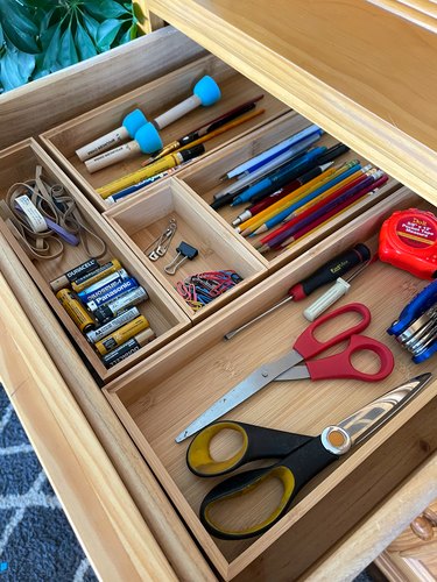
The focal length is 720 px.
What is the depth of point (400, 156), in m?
0.475
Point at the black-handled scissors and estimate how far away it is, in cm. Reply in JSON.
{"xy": [289, 453], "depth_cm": 54.2}
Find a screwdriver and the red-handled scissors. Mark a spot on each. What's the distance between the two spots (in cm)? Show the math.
Screwdriver: at (316, 281), depth ~ 61.6 cm
Red-handled scissors: at (307, 368), depth ~ 58.4 cm
Offset in the image plane ~ 7.2 cm
Depth offset = 61.6 - 58.4 = 3.2 cm
Distance = sqrt(offset in the image plane**2 + depth offset**2) = sqrt(7.2**2 + 3.2**2) = 7.9 cm
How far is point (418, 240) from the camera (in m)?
0.618
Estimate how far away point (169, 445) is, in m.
0.563
